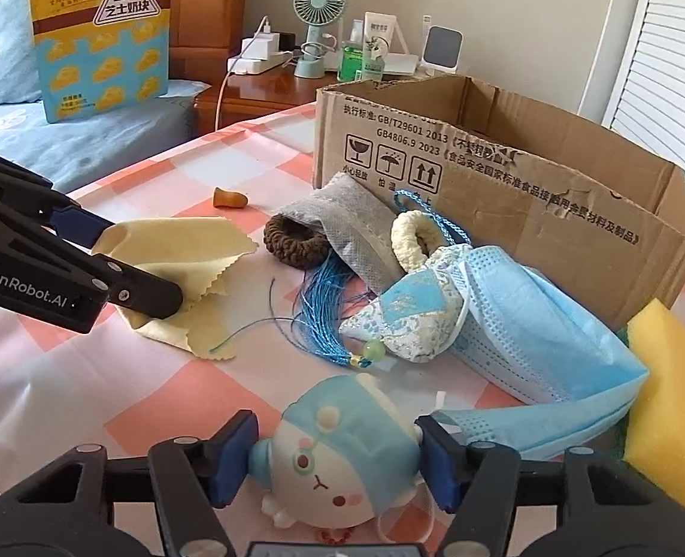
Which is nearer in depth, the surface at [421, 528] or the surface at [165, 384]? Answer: The surface at [421, 528].
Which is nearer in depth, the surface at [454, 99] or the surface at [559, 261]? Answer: The surface at [559, 261].
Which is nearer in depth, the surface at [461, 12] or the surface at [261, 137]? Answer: The surface at [261, 137].
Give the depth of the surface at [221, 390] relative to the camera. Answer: 6.8 inches.
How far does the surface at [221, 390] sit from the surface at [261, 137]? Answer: 10.6 inches.
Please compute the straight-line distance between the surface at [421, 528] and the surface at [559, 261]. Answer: 6.3 inches.
